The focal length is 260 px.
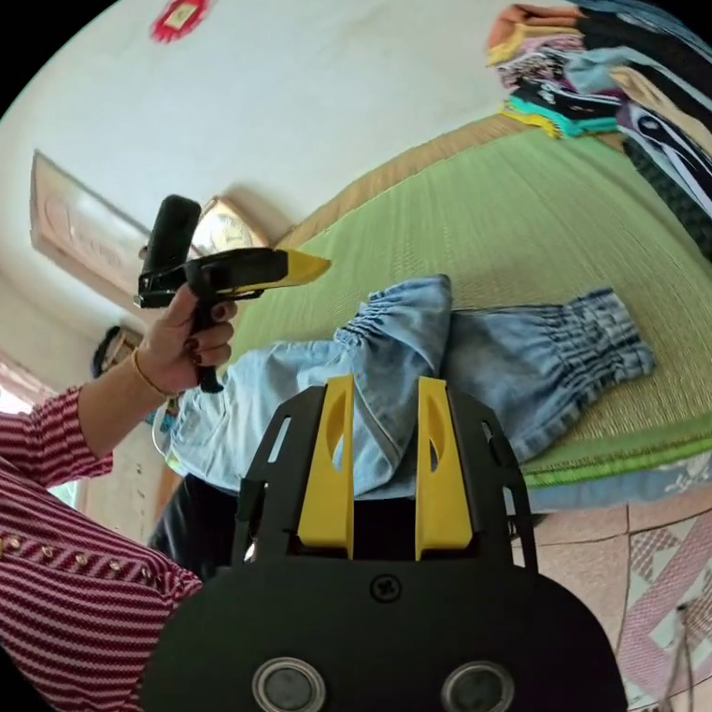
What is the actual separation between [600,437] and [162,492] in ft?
13.75

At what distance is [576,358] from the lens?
0.721ft

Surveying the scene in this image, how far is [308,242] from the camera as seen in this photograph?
101.9cm

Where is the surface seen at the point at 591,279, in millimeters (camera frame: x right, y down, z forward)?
(321, -118, 265)

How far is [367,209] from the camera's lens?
32.61 inches

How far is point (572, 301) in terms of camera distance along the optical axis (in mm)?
264

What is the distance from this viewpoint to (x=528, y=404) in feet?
0.79

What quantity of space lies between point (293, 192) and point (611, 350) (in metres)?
1.36

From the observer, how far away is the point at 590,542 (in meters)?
0.47

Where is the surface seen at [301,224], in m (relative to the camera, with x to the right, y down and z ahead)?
(-0.287, -0.664, 1.250)

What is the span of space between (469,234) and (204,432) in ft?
3.01

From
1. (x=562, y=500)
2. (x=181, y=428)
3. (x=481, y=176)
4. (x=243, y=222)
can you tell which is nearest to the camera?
(x=562, y=500)

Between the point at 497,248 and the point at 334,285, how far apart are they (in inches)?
16.59

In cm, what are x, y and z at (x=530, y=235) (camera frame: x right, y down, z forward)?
(29.3, -21.9, 37.0)

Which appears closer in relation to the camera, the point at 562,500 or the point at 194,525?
the point at 562,500

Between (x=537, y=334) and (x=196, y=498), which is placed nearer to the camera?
(x=537, y=334)

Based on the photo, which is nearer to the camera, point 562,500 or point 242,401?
point 562,500

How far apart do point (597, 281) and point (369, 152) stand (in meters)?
1.09

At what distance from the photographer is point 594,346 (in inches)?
8.28

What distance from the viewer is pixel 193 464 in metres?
0.68

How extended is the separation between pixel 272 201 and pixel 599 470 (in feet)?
4.95

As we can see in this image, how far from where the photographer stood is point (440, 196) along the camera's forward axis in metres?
0.61

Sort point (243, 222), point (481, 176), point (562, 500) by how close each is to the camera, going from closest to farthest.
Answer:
point (562, 500) < point (481, 176) < point (243, 222)
